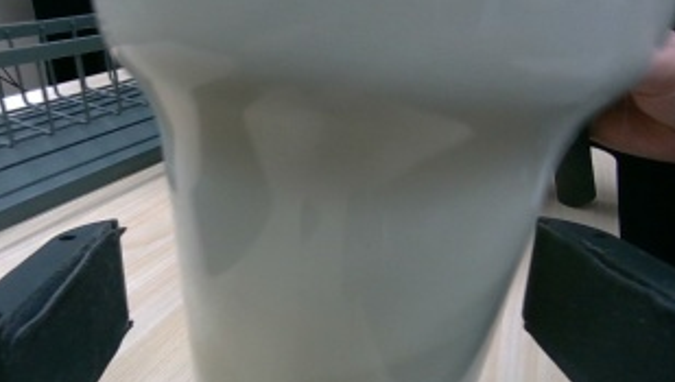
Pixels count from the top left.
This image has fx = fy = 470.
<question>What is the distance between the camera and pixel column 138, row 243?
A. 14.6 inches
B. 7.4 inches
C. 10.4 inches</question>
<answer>C</answer>
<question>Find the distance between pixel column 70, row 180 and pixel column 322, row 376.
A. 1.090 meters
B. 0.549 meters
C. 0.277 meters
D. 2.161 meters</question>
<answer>C</answer>
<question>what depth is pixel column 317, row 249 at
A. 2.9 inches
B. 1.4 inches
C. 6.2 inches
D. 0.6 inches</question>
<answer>A</answer>
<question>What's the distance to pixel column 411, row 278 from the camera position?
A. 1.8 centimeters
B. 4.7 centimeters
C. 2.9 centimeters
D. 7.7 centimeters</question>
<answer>D</answer>
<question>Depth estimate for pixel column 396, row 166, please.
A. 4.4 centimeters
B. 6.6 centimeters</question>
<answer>B</answer>
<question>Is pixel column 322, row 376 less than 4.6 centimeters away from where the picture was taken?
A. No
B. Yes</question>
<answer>A</answer>
